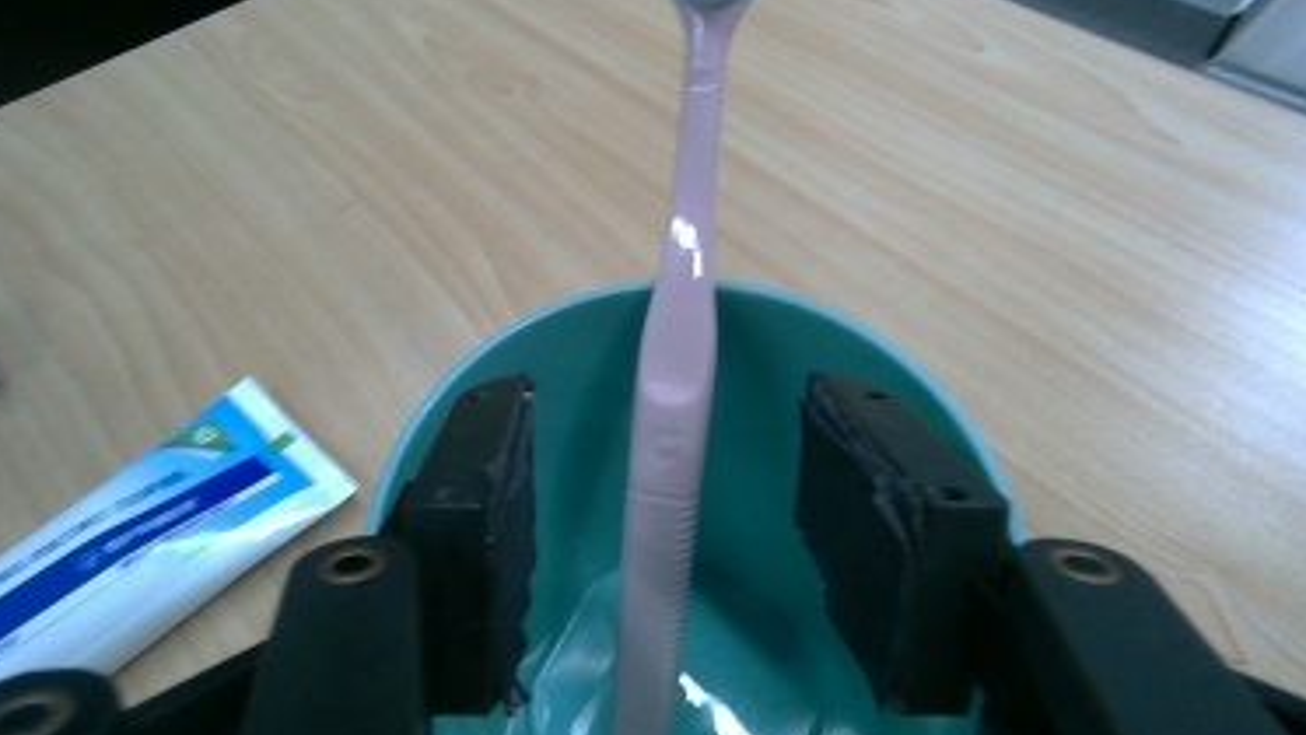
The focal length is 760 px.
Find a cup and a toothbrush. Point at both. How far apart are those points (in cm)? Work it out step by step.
Cup: at (565, 348), depth ≈ 12.8 cm
Toothbrush: at (674, 407), depth ≈ 11.6 cm
Gap in the image plane ≈ 2.0 cm
Depth gap = 12.8 − 11.6 = 1.2 cm
Total distance = √(gap in the image plane² + depth gap²) = √(2.0² + 1.2²) = 2.3 cm
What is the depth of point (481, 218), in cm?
28.3
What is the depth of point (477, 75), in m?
0.34
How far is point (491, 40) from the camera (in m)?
0.35
